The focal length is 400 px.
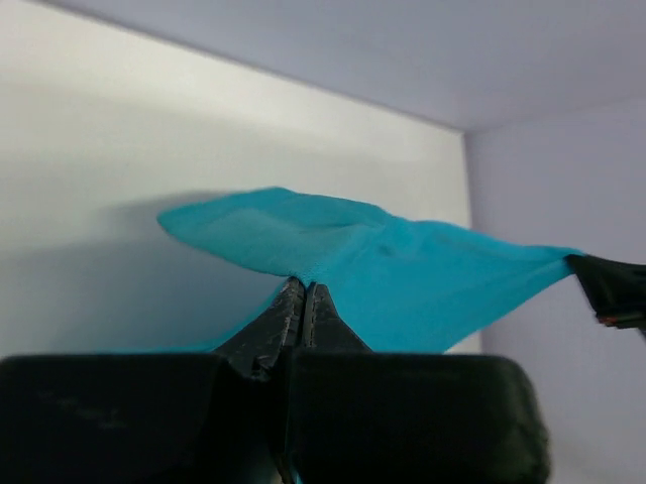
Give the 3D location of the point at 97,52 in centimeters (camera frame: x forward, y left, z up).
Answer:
(29.1, 16.8, 14.3)

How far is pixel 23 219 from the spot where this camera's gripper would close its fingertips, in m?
0.21

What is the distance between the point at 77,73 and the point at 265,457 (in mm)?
314

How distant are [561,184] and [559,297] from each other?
0.24m

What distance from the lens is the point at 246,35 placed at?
1.140 feet

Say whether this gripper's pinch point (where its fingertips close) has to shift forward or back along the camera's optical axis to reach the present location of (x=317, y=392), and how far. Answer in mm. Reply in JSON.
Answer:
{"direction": "back", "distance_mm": 118}

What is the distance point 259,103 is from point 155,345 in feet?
0.85

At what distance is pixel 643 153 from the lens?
71.6cm

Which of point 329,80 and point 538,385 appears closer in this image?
point 329,80

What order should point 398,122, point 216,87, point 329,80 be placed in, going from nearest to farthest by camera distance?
point 216,87 < point 329,80 < point 398,122

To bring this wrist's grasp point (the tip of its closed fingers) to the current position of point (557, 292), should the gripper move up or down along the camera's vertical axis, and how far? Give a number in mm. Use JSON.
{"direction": "down", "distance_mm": 83}

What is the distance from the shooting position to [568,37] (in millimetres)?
420

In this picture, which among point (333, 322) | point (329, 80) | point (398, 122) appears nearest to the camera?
point (333, 322)

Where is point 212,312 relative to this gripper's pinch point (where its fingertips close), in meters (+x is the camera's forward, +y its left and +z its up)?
(0.207, 0.093, -0.043)

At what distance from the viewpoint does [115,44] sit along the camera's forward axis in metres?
0.30

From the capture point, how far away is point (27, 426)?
0.099ft

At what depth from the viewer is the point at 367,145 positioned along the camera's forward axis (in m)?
0.57

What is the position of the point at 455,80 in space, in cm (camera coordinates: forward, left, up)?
(51.8, -17.5, 21.8)

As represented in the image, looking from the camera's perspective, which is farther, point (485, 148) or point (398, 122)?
point (485, 148)

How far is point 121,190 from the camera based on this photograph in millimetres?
300

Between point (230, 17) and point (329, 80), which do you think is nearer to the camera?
point (230, 17)

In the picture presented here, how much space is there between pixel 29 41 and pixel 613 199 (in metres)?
0.90

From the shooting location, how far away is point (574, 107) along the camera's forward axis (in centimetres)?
73.1

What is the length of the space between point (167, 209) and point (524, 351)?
849 millimetres

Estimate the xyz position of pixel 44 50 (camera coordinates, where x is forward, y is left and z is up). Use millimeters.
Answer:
(265, 188, 132)

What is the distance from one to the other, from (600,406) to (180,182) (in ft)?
3.02

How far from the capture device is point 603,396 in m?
0.80
